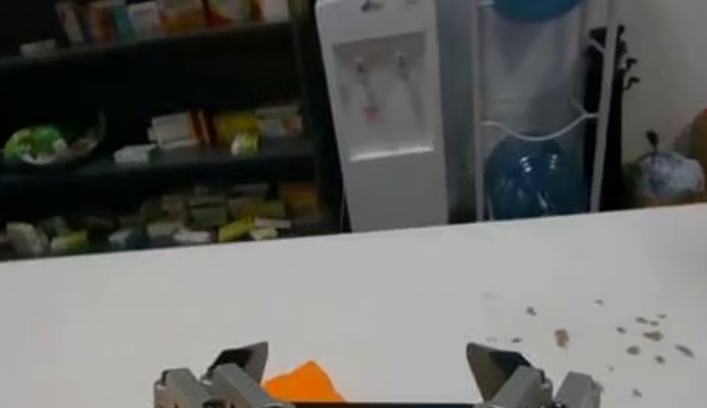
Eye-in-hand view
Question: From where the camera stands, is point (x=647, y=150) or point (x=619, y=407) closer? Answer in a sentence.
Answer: Point (x=619, y=407) is the nearer one.

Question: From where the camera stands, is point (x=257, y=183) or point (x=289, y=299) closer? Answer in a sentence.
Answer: Point (x=289, y=299) is the nearer one.

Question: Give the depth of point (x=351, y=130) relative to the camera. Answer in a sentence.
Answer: The depth is 148 centimeters.

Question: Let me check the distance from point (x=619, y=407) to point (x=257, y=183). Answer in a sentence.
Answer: My estimate is 169 centimeters.

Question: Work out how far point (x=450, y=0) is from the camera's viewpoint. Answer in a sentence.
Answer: I'd say 162 centimeters.

